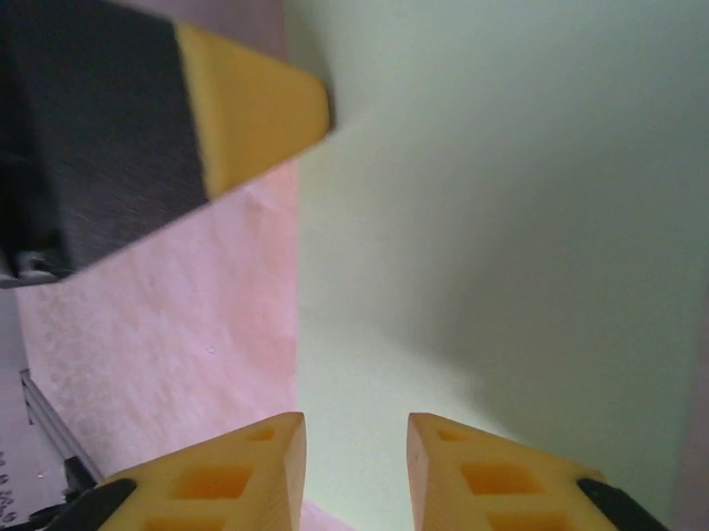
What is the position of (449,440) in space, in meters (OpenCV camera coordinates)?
(0.017, 0.030, 0.076)

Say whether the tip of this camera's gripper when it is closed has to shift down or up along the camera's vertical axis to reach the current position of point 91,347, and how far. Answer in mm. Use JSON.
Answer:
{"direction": "down", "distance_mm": 22}

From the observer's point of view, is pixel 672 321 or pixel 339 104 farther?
pixel 339 104

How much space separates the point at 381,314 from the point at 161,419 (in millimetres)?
187

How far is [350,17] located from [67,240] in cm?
8.4

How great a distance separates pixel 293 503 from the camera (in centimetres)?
7.8

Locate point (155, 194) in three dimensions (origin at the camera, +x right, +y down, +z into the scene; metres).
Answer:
(-0.042, -0.016, 0.091)

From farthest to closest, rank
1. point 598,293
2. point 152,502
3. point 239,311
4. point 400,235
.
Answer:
point 239,311, point 400,235, point 598,293, point 152,502

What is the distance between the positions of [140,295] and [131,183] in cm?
16.2

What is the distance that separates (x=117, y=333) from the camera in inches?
10.59

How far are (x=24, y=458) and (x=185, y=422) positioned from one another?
539 millimetres

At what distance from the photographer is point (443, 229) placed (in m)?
0.099

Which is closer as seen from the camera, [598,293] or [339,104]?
[598,293]

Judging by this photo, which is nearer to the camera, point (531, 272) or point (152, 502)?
point (152, 502)

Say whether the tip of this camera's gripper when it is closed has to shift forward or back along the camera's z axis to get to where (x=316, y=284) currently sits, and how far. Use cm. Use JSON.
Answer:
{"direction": "forward", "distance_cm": 3.9}

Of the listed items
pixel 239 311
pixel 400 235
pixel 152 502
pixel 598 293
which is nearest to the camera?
pixel 152 502

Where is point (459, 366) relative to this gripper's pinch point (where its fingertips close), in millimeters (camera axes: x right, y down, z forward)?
(24, -12, 10)

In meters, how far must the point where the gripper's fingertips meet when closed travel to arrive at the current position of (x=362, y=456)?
0.044

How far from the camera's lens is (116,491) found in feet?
0.200

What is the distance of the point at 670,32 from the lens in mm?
66

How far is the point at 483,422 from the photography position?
0.101 m

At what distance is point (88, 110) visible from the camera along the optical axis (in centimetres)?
8.4

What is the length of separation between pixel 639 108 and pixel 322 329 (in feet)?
0.315

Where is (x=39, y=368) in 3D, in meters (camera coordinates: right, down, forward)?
(-0.347, 0.109, 0.475)

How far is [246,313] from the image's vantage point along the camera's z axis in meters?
0.163

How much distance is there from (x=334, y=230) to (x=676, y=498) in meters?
0.094

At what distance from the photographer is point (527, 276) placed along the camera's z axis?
3.46 inches
